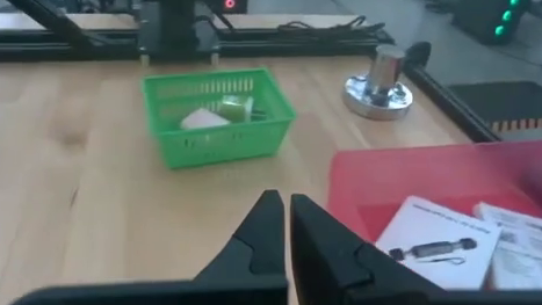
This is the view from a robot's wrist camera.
the point at [57, 246] camera distance: 313 millimeters
the point at [300, 182] depth from viewpoint: 406 millimeters
the point at [418, 233] / the point at [57, 246] distance: 316 millimeters
measured depth of the point at [418, 233]: 342 millimeters
the point at [332, 102] camera depth: 541 millimeters
viewer distance to the point at [239, 82]: 471 millimeters
depth at the point at [493, 44]: 3146 millimeters
